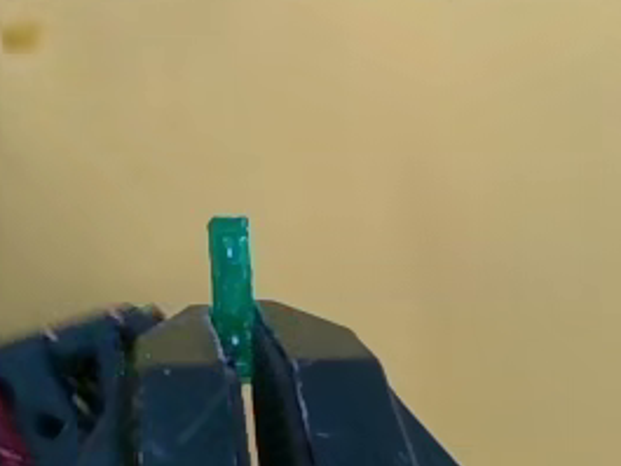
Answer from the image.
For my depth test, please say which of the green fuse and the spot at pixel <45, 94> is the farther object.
spot at pixel <45, 94>
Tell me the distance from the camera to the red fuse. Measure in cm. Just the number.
not in frame
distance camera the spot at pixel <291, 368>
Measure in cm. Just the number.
8
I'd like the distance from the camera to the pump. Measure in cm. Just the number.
pump not visible
